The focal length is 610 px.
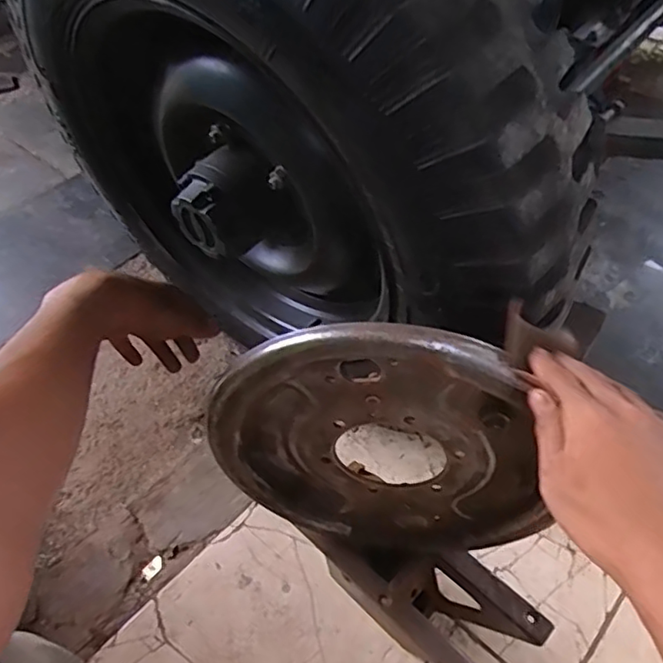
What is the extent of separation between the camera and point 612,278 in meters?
1.025

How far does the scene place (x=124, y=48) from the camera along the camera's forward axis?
0.587 meters

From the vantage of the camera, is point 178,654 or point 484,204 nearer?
point 484,204

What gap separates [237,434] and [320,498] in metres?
0.121

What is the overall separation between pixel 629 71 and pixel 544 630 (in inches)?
55.61

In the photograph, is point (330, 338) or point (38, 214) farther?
point (38, 214)

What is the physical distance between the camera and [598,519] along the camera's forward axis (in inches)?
11.83

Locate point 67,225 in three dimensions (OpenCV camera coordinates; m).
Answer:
(-0.528, -0.211, 1.216)

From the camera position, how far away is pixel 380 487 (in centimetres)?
54.6

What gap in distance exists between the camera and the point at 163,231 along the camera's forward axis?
815 millimetres

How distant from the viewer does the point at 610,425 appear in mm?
316

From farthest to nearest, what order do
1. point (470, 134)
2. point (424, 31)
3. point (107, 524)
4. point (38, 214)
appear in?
1. point (38, 214)
2. point (107, 524)
3. point (470, 134)
4. point (424, 31)

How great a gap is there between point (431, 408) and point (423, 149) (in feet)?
0.603

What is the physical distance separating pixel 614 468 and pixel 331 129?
0.965 feet

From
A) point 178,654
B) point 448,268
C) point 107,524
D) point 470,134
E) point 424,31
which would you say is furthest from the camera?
point 107,524

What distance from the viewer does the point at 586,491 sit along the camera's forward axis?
309 millimetres

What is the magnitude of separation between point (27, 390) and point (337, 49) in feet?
0.904

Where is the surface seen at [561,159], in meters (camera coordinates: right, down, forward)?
(0.161, -0.120, 0.425)

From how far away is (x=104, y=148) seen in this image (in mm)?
756

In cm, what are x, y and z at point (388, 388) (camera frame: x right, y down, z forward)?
(4.1, 4.0, 43.7)

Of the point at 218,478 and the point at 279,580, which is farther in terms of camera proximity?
the point at 218,478

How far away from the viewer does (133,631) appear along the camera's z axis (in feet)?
2.227

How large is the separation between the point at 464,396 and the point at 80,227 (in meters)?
1.036
